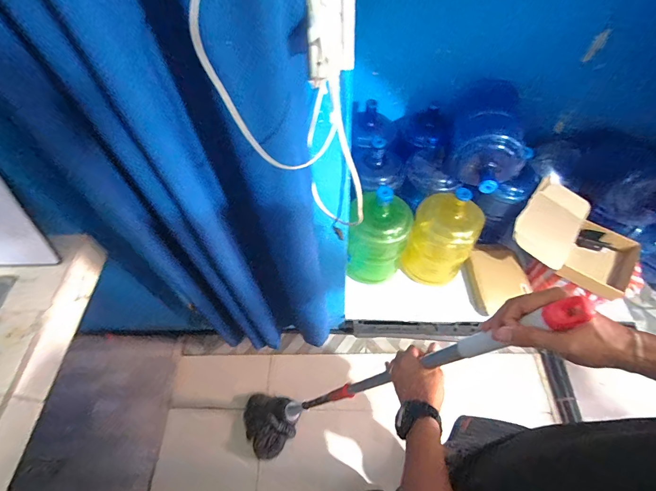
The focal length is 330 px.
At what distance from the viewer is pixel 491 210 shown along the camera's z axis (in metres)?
1.375

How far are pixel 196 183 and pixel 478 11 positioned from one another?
0.978m

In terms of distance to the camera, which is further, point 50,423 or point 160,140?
point 50,423

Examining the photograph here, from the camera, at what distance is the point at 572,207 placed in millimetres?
1341

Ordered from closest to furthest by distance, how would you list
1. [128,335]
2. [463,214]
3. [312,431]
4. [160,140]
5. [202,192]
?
1. [160,140]
2. [202,192]
3. [463,214]
4. [312,431]
5. [128,335]

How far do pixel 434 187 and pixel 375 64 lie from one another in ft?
1.898

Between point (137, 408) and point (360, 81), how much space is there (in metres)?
1.729

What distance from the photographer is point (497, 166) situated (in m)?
1.172

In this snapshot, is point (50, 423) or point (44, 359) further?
point (50, 423)

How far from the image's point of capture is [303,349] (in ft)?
4.894

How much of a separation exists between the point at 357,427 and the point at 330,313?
0.475 meters

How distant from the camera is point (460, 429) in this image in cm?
83.8

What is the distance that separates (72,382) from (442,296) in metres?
1.630

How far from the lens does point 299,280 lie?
3.332 feet

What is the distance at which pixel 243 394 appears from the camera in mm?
1426

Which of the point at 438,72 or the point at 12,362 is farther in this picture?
the point at 438,72

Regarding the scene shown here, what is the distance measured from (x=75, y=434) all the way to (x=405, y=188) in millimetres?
1670

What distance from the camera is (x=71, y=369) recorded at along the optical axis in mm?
1420

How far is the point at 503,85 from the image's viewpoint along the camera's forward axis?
1.413 metres

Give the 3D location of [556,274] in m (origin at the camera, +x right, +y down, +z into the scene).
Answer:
(0.870, 0.110, 1.258)

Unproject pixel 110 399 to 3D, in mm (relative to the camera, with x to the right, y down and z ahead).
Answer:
(-921, 651, 1401)

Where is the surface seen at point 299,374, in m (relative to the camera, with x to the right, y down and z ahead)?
(-0.128, 0.576, 1.477)

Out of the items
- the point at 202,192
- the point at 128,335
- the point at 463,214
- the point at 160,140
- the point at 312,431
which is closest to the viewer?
the point at 160,140
